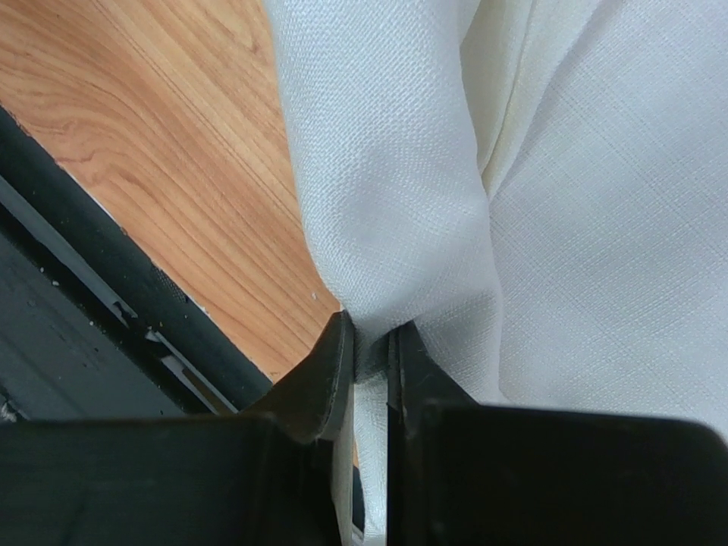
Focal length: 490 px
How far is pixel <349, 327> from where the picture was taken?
The depth is 12.9 centimeters.

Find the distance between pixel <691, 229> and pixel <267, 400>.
About 12.5 centimeters, straight-line.

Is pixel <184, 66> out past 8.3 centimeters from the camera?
Yes

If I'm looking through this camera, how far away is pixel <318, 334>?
17.2 centimeters from the camera.

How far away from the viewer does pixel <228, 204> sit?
Roughly 16.3 centimeters from the viewpoint.

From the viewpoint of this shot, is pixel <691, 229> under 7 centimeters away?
No

